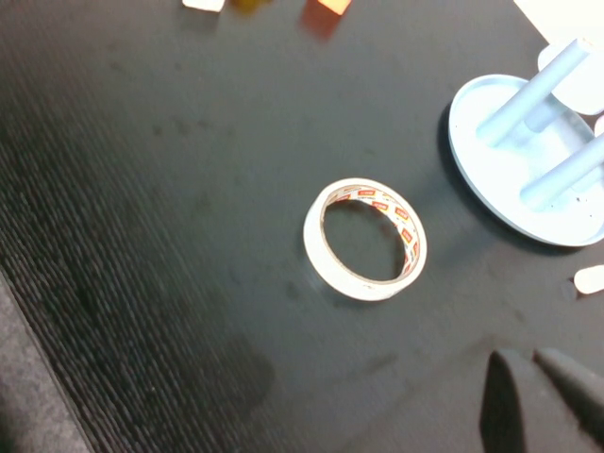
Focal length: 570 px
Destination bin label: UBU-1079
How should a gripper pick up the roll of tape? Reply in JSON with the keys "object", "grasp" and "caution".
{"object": "roll of tape", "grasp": "pinch the ring wall with one finger inside the hole and one outside", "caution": "grip gently so the ring does not bend or slip"}
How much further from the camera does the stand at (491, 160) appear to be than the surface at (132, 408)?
~18.2 centimetres
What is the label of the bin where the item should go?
The destination bin label is UBU-1079.
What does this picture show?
A roll of tape lies on a dark tabletop near a pale blue round base with upright pegs, with a few other small items at the edges and dark gripper tips at the lower right.
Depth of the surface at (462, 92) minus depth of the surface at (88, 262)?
~16.9 centimetres
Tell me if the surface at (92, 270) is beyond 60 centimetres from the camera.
no
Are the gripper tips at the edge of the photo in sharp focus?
No, the gripper tips look blurry, while the tabletop is clearer.
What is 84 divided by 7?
84 divided by 7 is 12.
